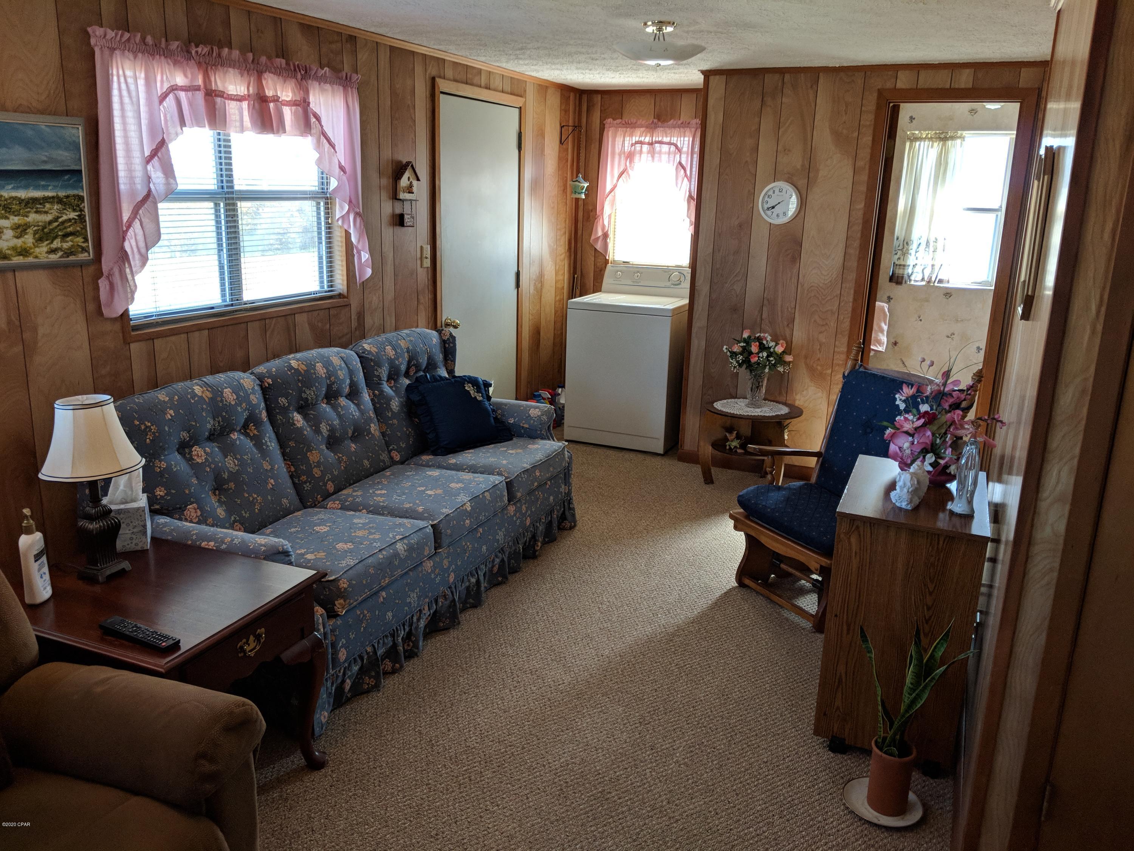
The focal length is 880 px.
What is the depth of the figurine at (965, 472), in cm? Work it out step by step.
Opposite edges: (971, 438), (960, 514)
Physical size ≈ 21.4 cm
Size in the image = √((971 - 960)² + (514 - 438)²) = 77 px
Depth = focal length × physical size / size in the image = 880 × 21.4 / 77 = 244.6 cm
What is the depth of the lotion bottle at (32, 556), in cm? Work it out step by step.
Opposite edges: (27, 508), (39, 603)
Physical size ≈ 23.9 cm
Size in the image = √((39 - 27)² + (603 - 508)²) = 96 px
Depth = focal length × physical size / size in the image = 880 × 23.9 / 96 = 219.1 cm
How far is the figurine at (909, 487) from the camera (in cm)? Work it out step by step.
Opposite edges: (921, 459), (902, 508)
Physical size ≈ 14.9 cm
Size in the image = √((921 - 902)² + (508 - 459)²) = 53 px
Depth = focal length × physical size / size in the image = 880 × 14.9 / 53 = 247.4 cm
